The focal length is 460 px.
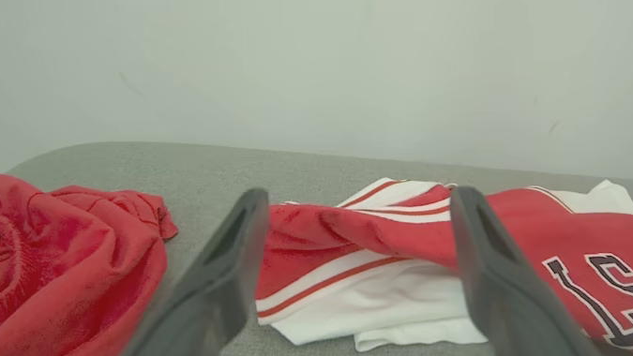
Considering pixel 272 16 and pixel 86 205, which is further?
pixel 272 16

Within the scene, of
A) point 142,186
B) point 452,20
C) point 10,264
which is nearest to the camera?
point 10,264

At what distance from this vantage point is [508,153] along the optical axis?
639 mm

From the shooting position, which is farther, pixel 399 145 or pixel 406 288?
pixel 399 145

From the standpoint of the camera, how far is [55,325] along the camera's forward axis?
8.49 inches

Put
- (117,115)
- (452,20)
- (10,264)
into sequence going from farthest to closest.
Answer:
1. (117,115)
2. (452,20)
3. (10,264)

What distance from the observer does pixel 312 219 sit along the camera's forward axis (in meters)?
0.255

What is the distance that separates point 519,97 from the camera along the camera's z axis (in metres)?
0.604

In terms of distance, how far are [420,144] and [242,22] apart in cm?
29.2

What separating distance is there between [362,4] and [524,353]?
0.565m

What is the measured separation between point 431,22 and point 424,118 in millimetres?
128

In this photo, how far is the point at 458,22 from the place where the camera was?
22.47 inches

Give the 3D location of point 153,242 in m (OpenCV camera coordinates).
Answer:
(-0.095, 0.038, 0.275)

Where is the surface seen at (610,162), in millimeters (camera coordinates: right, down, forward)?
(428, -23, 628)

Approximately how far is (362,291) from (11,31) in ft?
2.075

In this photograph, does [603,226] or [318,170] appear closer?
[603,226]

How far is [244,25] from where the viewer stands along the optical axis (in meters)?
0.605

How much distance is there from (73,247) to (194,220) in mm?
105

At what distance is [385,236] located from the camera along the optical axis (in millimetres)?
245

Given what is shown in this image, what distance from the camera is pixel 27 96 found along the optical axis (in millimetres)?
684

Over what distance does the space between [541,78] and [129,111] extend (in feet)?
1.882

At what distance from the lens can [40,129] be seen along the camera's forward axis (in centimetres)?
70.6

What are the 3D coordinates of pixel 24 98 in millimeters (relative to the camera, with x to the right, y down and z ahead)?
(-419, -114, 687)
